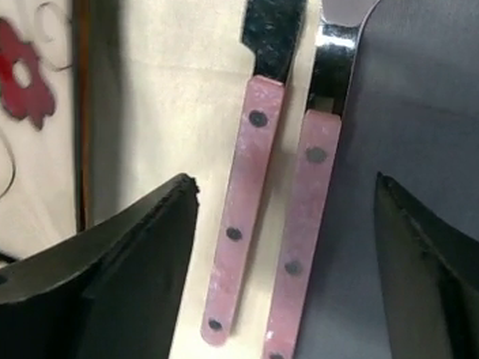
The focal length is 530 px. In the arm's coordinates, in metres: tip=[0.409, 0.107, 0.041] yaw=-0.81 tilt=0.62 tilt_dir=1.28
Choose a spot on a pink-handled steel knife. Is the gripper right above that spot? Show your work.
Pink-handled steel knife: at (259, 94)
Where the gripper would land: (306, 162)
Gap right in the picture ≈ -0.015 m
Gap up in the picture ≈ 0.020 m
Picture right, in the arm's axes = (cos(yaw), sin(yaw)) = (cos(-0.81), sin(-0.81)) = (0.689, -0.724)
Picture up, in the arm's axes = (-sin(yaw), cos(yaw)) = (0.724, 0.689)
Move = gap right · picture right + gap up · picture up = -0.015 · (0.689, -0.724) + 0.020 · (0.724, 0.689) = (0.004, 0.025) m
Target = tip + move = (0.409, 0.107) + (0.004, 0.025) = (0.413, 0.132) m
Distance to move = √(0.004² + 0.025²) = 0.025 m
Lined up (within 0.02 m)? 0.025 ≥ 0.02, so no
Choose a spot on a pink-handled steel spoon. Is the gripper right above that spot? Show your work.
Pink-handled steel spoon: at (334, 53)
Where the gripper would land: (306, 162)
Gap right in the picture ≈ 0.008 m
Gap up in the picture ≈ 0.035 m
Picture right, in the arm's axes = (cos(yaw), sin(yaw)) = (cos(-0.81), sin(-0.81)) = (0.689, -0.724)
Picture up, in the arm's axes = (-sin(yaw), cos(yaw)) = (0.724, 0.689)
Move = gap right · picture right + gap up · picture up = 0.008 · (0.689, -0.724) + 0.035 · (0.724, 0.689) = (0.031, 0.018) m
Target = tip + move = (0.409, 0.107) + (0.031, 0.018) = (0.440, 0.125) m
Distance to move = √(0.031² + 0.018²) = 0.036 m
Lined up (within 0.02 m)? 0.036 ≥ 0.02, so no
